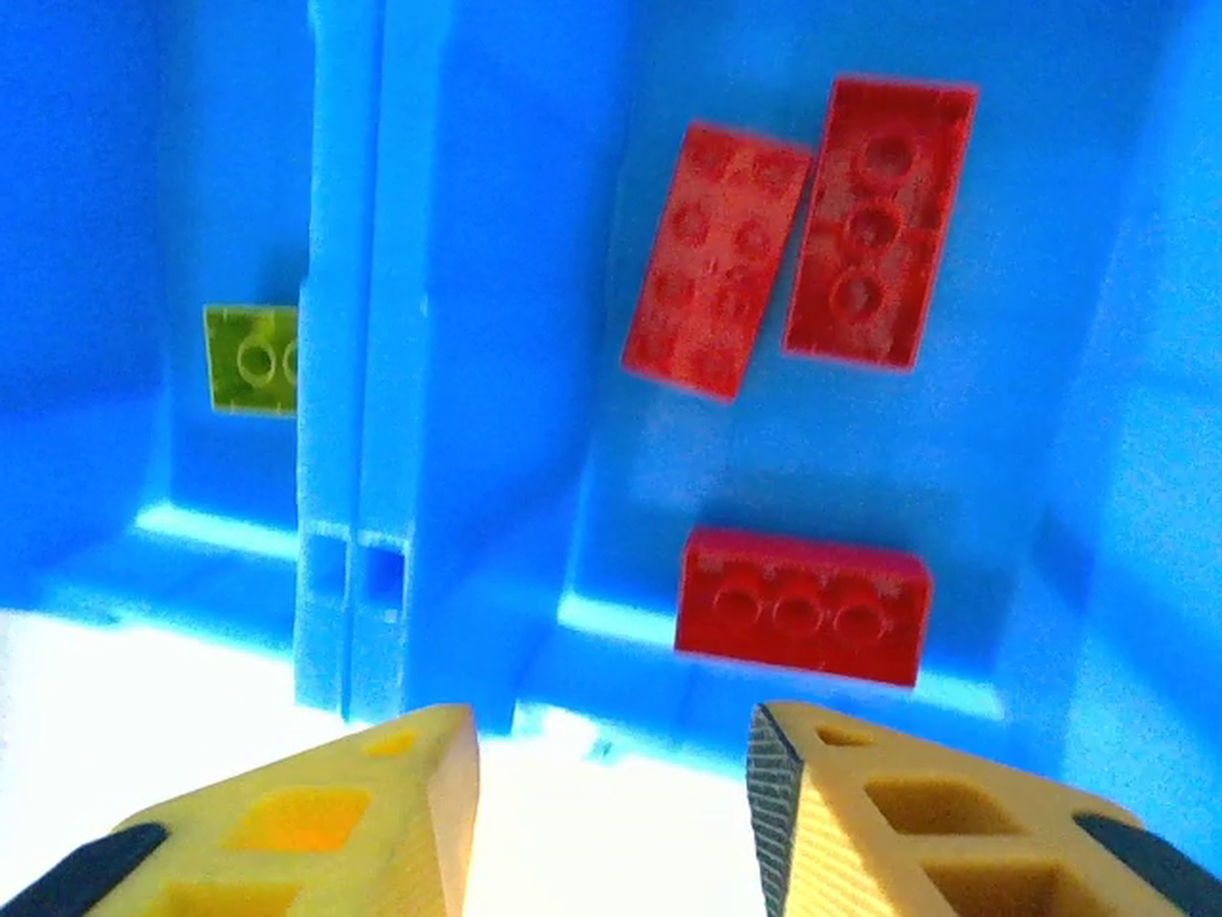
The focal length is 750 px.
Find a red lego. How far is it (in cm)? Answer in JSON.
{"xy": [833, 610], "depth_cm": 19.8}
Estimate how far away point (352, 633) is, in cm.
13.0
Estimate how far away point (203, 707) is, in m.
0.291
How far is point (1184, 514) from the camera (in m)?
0.143
